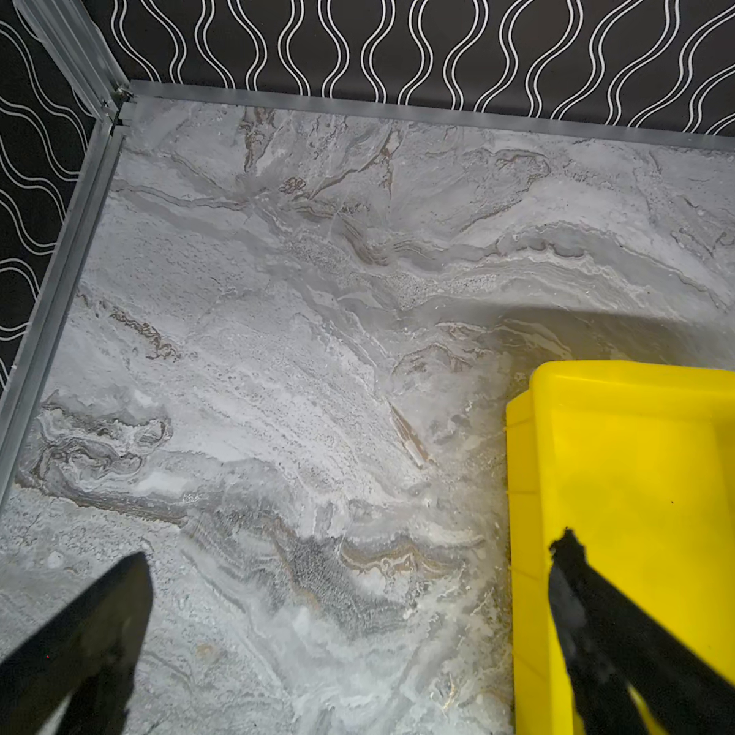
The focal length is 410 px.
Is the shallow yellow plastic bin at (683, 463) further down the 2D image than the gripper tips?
No.
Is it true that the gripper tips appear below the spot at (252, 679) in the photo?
No.
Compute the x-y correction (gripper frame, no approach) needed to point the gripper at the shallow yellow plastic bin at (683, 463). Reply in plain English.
Move 24.9 cm right and 12.3 cm down.
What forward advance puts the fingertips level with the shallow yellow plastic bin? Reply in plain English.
Approx. 18.0 cm.
